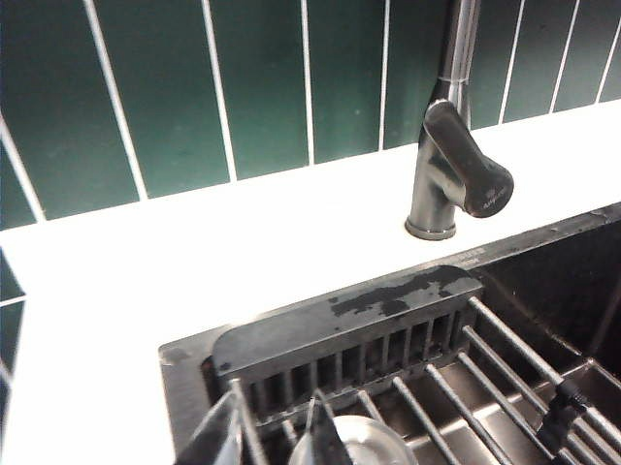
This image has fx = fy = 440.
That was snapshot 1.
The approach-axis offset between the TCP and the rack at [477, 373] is 8 in.
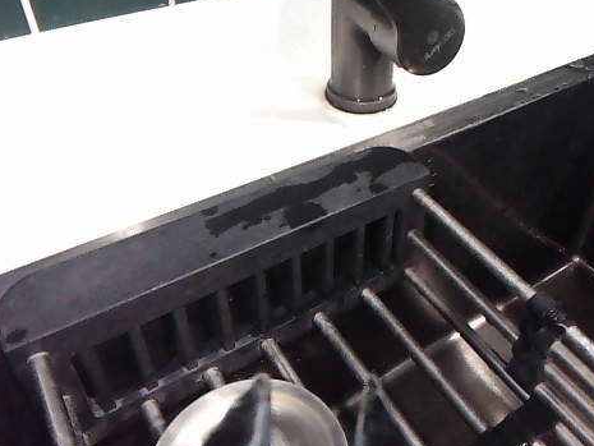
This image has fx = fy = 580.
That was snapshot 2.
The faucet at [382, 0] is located 9 in from the end effector's fingertips.
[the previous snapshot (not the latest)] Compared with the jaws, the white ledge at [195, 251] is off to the left.
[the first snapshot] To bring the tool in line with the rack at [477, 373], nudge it right.
